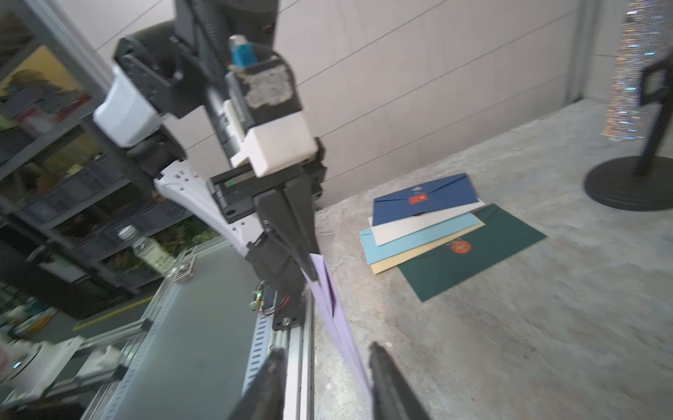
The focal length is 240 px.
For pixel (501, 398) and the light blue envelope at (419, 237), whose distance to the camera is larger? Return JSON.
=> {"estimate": "light blue envelope at (419, 237)"}
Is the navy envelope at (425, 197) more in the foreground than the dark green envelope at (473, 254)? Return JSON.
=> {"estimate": false}
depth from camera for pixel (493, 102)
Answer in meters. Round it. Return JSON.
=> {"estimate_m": 0.63}
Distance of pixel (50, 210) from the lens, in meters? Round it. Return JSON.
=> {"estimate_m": 1.77}
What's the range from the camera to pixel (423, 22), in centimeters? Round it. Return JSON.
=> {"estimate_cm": 55}
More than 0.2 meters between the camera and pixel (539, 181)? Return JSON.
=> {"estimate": true}
